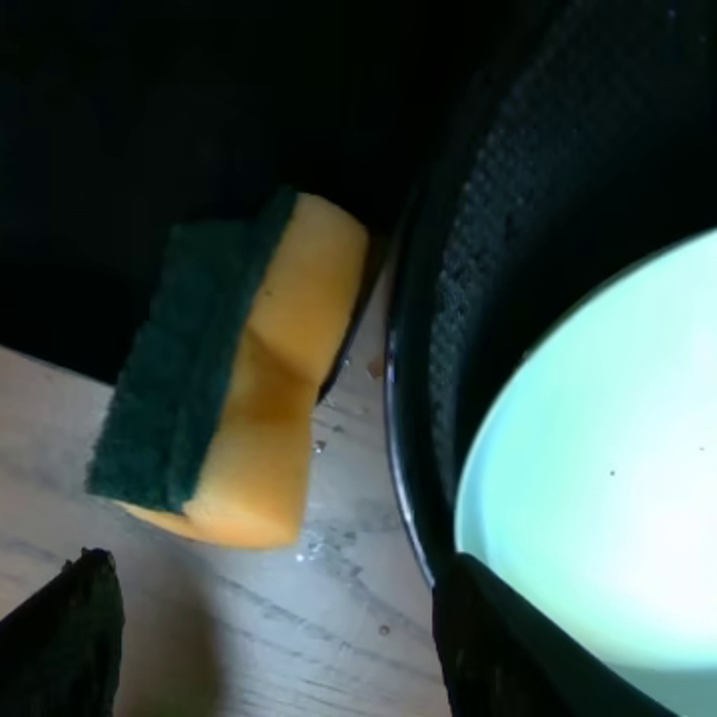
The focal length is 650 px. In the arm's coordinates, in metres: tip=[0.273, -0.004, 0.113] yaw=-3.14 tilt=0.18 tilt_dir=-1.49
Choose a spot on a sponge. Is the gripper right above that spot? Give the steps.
Sponge: at (204, 447)
Where the gripper would land: (277, 440)
Error right in the image ~ -0.016 m
Error up in the image ~ 0.000 m
Image right, in the arm's axes = (cos(yaw), sin(yaw)) = (cos(-3.14), sin(-3.14)) = (-1.000, -0.002)
Image up, in the arm's axes = (-sin(yaw), cos(yaw)) = (0.002, -1.000)
Move = error right * image right + error up * image up = -0.016 * (-1.000, -0.002) + 0.000 * (0.002, -1.000) = (0.016, 0.000) m
Target = tip + move = (0.273, -0.004) + (0.016, 0.000) = (0.289, -0.004) m
Length of the move = sqrt(0.016**2 + 0.000**2) = 0.016 m
Lined up (within 0.02 m)? 0.016 < 0.02, so yes
